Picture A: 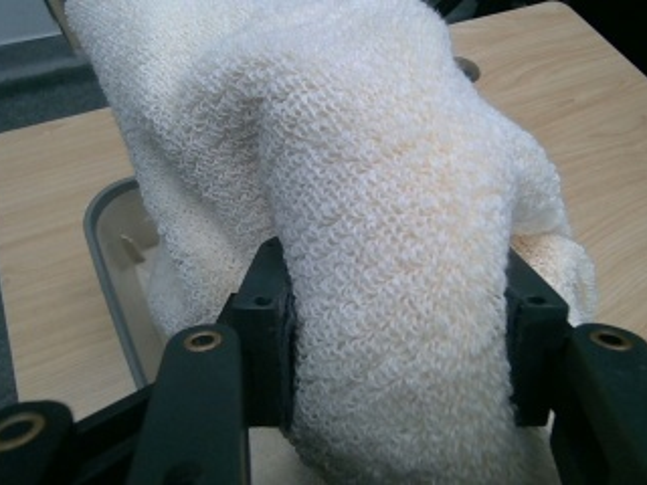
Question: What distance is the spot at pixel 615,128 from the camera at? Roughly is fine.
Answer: It's 534 millimetres away.

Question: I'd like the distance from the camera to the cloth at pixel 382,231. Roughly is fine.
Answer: The depth is 77 millimetres.

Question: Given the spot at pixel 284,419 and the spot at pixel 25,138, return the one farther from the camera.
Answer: Looks like the spot at pixel 25,138.

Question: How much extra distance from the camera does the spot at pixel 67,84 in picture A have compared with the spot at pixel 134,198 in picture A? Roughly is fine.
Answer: 943 millimetres.

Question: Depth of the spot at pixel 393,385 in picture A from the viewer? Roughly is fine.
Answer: Depth: 75 millimetres.

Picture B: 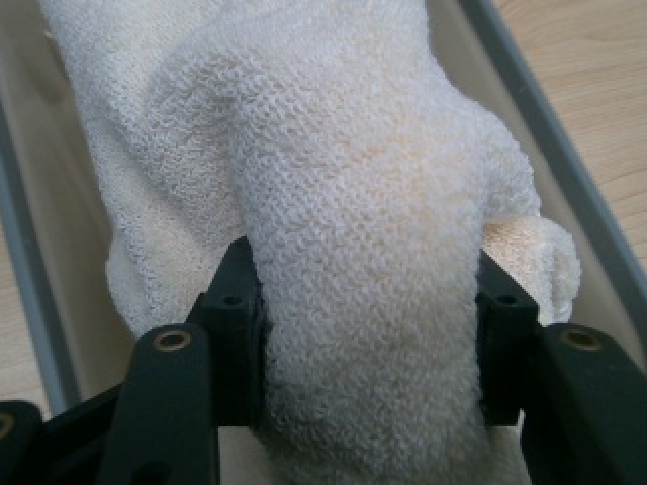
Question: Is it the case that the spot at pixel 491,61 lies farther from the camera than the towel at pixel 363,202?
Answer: Yes.

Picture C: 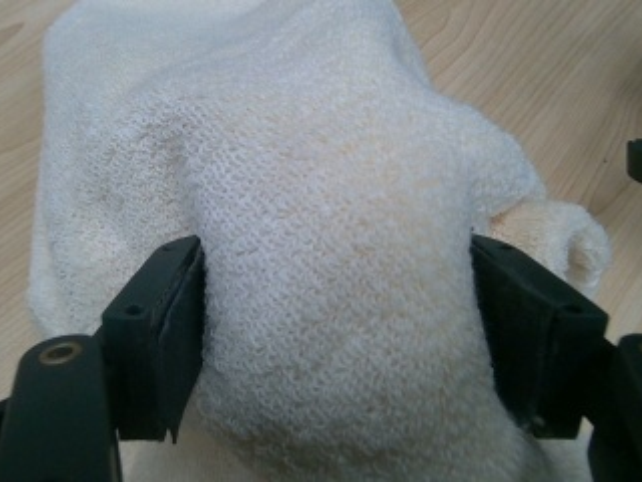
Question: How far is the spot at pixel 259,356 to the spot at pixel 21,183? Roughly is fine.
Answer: It's about 163 millimetres.

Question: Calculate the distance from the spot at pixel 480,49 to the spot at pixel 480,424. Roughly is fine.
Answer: They're about 238 millimetres apart.

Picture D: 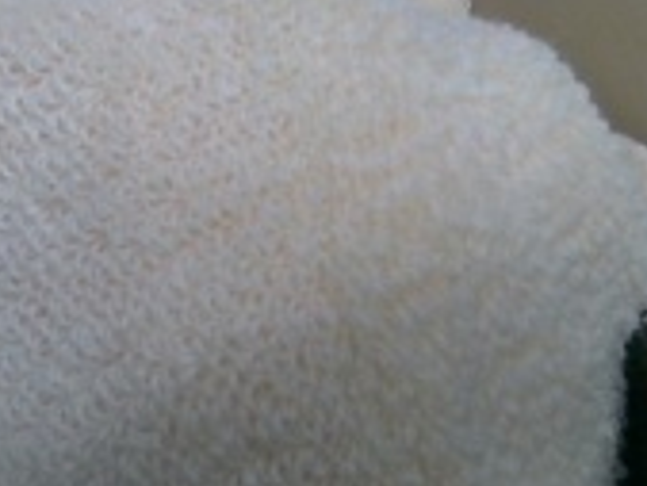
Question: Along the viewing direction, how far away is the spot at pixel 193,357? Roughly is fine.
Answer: Estimated at 79 millimetres.

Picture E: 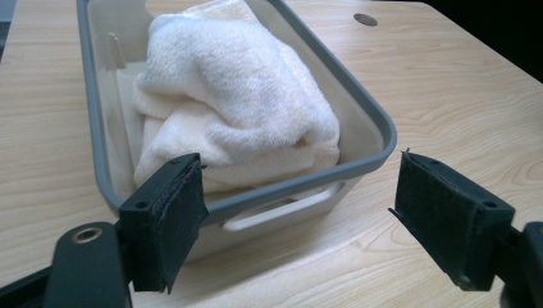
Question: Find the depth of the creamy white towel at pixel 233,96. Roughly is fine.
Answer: The creamy white towel at pixel 233,96 sits about 178 millimetres away.

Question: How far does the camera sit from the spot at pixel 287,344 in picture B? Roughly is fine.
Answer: Close to 80 millimetres.

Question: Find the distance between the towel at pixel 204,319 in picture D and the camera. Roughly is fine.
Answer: Roughly 79 millimetres.

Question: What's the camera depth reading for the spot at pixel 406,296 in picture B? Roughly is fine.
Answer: I'd say 76 millimetres.

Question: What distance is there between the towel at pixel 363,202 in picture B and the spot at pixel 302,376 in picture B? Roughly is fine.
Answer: ~33 millimetres

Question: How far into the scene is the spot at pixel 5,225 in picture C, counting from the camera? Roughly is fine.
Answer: The spot at pixel 5,225 in picture C sits about 174 millimetres away.

